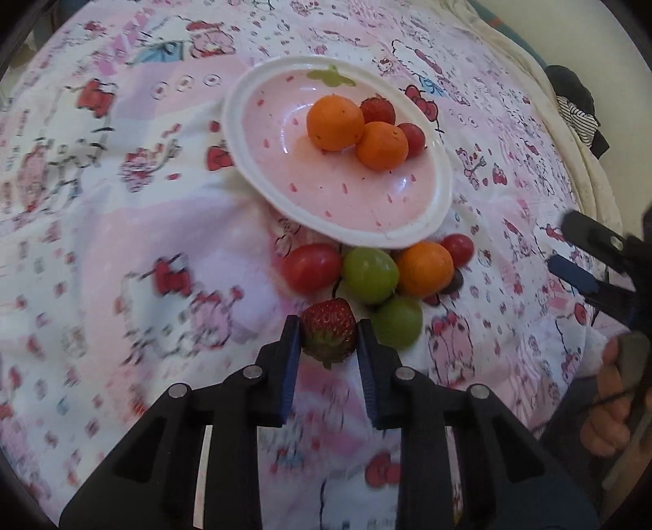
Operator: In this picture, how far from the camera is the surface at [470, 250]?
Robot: Roughly 7.2 inches
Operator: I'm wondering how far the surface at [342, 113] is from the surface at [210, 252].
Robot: Roughly 5.0 inches
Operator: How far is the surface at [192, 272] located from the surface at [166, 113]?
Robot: Roughly 5.0 inches
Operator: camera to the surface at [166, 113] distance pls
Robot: Roughly 5.3 inches
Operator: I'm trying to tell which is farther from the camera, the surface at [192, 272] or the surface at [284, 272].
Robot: The surface at [284, 272]
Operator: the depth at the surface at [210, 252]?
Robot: Roughly 5.0 inches
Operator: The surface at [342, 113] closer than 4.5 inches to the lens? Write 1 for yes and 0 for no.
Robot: 0
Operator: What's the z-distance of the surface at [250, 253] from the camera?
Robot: Roughly 5.5 inches
